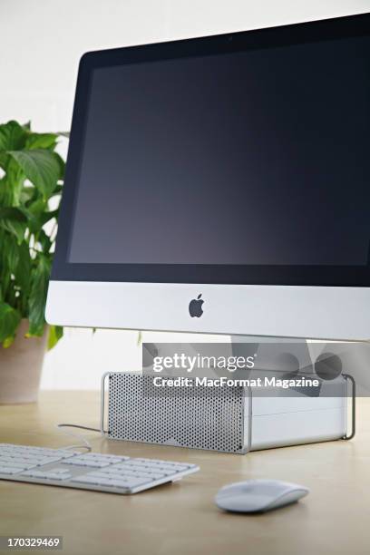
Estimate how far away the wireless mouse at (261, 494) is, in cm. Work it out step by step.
Opposite edges: (214, 498), (307, 494)
Physical size ≈ 10.1 cm
Size in pixels = √((307 - 214)² + (498 - 494)²) = 93 px
Focal length ≈ 1470 px
Depth = focal length × physical size / size in pixels = 1470 × 10.1 / 93 = 159.6 cm
